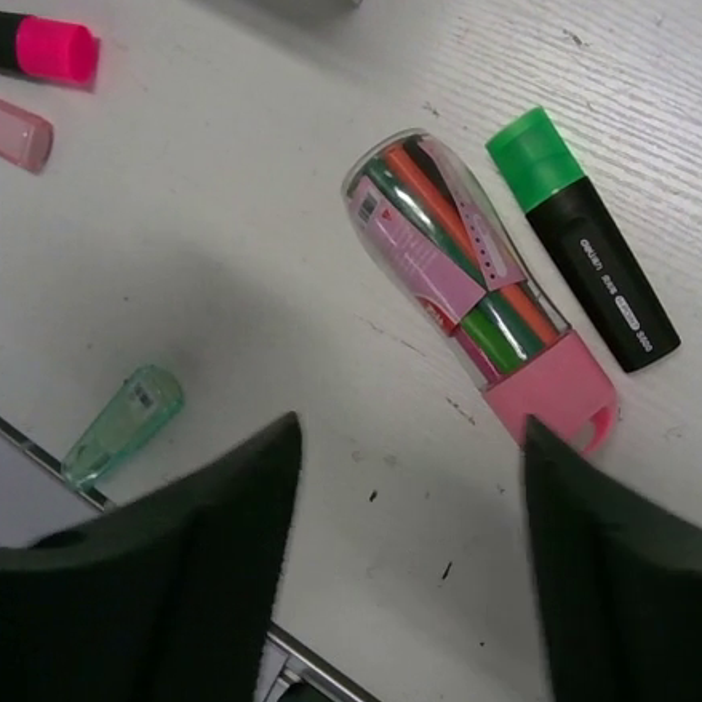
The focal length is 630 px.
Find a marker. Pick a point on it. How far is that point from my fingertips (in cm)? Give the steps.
Where the fingertips would meet: at (410, 428), depth ≈ 14.9 cm
Marker: at (18, 43), depth ≈ 29.4 cm
Forward = object depth − fingertip depth = 29.4 − 14.9 = 14.5 cm
Right of the fingertips ≈ -19.2 cm
Down from the fingertips ≈ -16.6 cm
Distance = √(forward² + right² + down²) = √(14.5² + (-19.2)² + (-16.6)²) = 29.2 cm
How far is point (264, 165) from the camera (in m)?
0.28
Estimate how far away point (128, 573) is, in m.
0.07
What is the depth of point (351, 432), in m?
0.28
